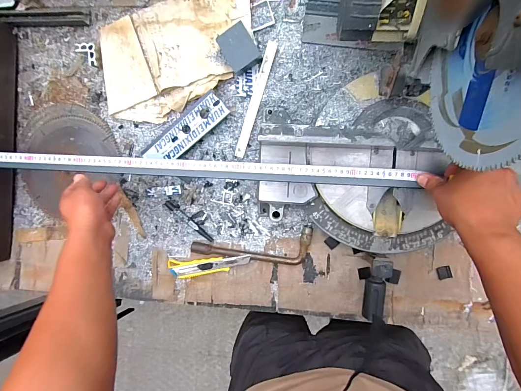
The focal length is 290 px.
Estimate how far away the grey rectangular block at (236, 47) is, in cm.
56.3
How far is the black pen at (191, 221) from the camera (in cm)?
63.4
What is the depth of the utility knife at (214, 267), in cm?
63.3
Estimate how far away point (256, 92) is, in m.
0.60
